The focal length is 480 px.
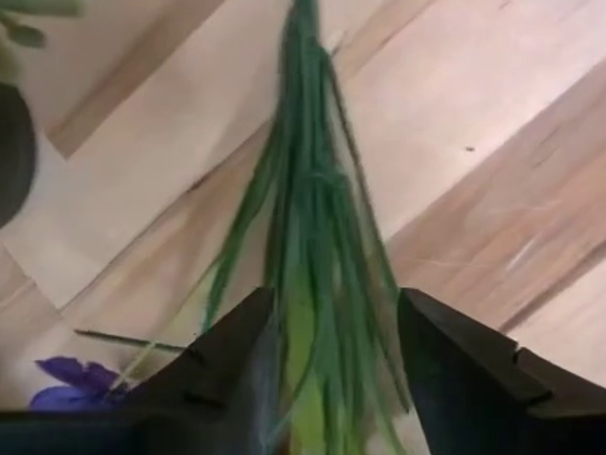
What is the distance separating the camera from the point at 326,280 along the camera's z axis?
143mm

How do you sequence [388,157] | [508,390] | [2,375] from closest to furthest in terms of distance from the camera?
[508,390] → [388,157] → [2,375]

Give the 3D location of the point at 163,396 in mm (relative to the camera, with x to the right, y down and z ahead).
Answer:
(-18, 21, 60)

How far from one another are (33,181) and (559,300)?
17.0 cm

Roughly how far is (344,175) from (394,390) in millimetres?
66

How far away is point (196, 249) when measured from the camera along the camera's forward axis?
0.500 feet

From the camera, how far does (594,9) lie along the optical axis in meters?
0.132

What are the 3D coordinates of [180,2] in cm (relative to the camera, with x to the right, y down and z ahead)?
(-3.8, -7.0, 14.8)

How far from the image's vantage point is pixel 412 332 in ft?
0.307

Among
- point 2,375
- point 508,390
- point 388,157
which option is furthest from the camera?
point 2,375

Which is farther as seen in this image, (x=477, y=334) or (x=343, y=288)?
(x=343, y=288)

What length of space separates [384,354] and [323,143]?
0.215ft

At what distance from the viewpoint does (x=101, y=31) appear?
15.2cm

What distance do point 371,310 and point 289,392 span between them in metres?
0.035

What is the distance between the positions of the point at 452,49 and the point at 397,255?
0.062 metres

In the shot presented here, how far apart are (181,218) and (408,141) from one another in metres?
0.074

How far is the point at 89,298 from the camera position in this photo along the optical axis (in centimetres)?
15.9

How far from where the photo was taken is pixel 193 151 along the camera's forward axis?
15.0 centimetres

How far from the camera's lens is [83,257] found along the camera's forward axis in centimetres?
15.8

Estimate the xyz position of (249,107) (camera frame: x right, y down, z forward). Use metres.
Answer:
(-0.016, -0.037, 0.147)

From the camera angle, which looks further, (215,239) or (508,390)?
(215,239)

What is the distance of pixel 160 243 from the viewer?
0.505 feet

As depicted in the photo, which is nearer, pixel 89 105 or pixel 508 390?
pixel 508 390
